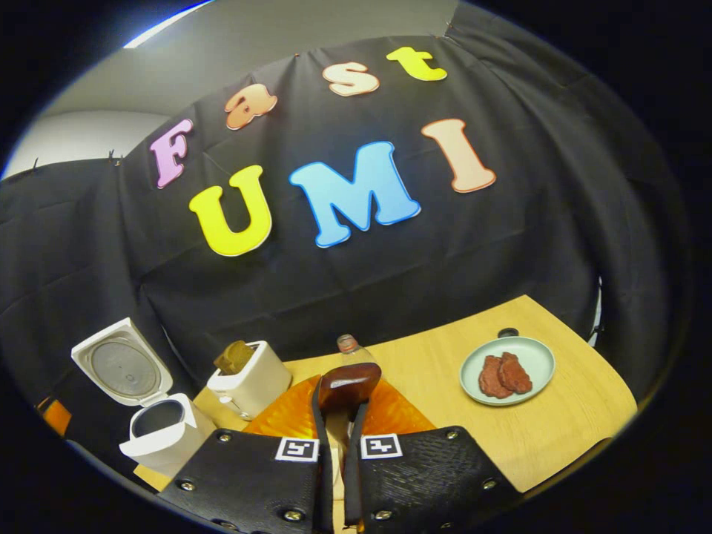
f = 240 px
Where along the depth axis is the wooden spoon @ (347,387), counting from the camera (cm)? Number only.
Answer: 9.5
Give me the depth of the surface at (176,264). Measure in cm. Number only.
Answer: 75.4
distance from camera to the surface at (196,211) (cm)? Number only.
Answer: 72.0
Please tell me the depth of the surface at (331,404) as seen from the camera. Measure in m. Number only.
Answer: 0.095
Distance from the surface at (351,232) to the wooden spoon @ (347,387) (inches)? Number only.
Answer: 25.1
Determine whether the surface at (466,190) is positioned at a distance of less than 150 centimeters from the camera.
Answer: yes
